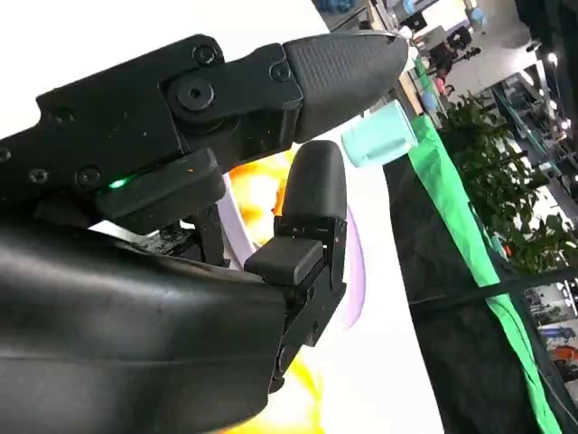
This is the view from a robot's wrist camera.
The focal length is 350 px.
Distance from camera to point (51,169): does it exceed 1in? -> Yes.
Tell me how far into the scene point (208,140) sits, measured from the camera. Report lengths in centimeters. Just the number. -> 7.7
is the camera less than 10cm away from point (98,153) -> Yes.
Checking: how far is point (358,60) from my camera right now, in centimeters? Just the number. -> 8.6
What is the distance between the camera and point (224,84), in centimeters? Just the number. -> 7.5
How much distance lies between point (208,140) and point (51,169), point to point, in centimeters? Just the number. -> 3.1
